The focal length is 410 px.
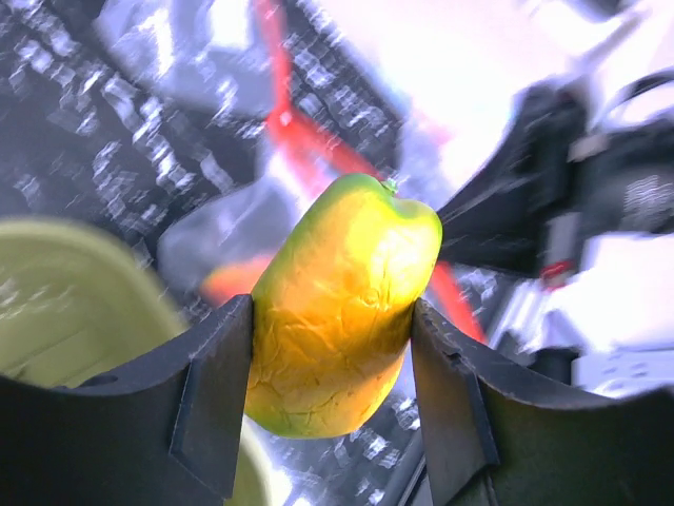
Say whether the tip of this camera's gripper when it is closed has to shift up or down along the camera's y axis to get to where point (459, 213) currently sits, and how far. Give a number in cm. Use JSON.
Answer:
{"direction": "up", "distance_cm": 4.5}

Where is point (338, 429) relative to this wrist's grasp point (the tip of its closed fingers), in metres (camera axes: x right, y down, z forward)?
(0.002, 0.045, 0.002)

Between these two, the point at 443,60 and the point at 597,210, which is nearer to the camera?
the point at 597,210

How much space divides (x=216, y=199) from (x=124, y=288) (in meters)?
0.179

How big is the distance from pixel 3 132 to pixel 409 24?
0.579 m

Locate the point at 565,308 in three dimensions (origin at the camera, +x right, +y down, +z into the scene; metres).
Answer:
(0.435, 0.099, 0.783)

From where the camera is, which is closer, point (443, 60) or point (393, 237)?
point (393, 237)

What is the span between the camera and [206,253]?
46.4 centimetres

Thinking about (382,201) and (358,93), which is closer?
(382,201)

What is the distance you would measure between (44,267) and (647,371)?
60.4cm

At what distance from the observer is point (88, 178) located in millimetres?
424

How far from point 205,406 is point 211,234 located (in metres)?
0.406

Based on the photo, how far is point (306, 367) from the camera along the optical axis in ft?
0.452

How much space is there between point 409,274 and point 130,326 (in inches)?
12.47

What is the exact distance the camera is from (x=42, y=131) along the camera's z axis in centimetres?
41.5

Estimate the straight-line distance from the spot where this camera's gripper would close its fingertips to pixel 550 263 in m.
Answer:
0.142

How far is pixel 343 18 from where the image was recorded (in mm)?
715

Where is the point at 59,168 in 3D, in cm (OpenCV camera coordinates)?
(-28.4, -9.0, 41.3)

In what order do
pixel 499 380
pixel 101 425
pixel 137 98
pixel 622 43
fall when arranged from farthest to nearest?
1. pixel 137 98
2. pixel 622 43
3. pixel 499 380
4. pixel 101 425

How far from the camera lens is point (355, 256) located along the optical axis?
0.130 metres

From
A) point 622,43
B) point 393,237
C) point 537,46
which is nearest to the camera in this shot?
point 393,237

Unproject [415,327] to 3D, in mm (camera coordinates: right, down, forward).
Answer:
(25, 23, 135)

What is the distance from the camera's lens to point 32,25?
1.447ft

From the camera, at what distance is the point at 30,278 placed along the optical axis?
0.327 m

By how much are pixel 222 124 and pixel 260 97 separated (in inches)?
3.07

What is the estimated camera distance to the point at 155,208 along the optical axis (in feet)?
1.476

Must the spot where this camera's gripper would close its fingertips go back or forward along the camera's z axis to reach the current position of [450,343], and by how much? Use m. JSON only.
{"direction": "back", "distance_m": 0.048}
